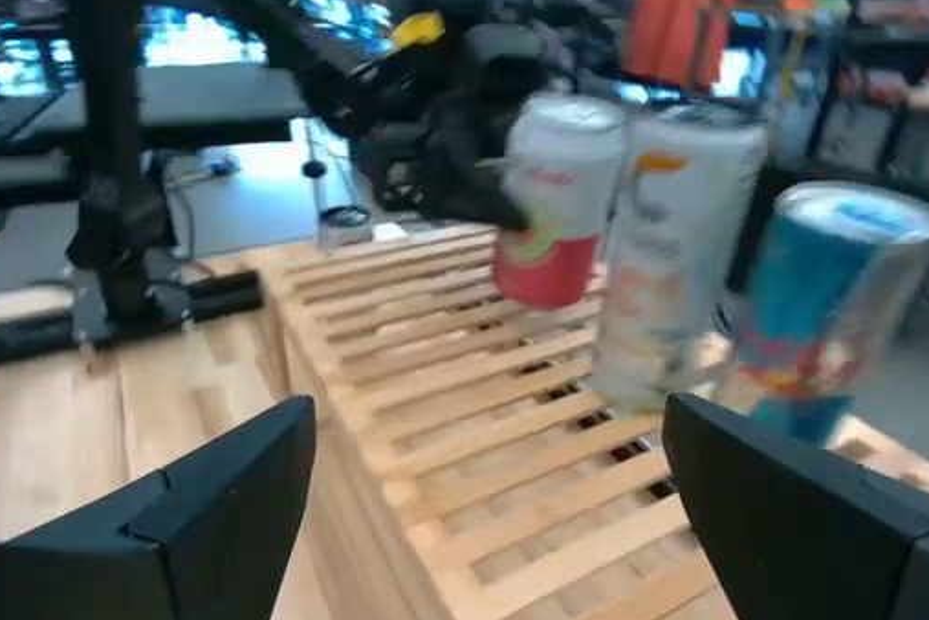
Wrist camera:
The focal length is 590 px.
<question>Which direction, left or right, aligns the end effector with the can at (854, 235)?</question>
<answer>right</answer>
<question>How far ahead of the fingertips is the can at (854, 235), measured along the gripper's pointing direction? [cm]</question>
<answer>10.8 cm</answer>
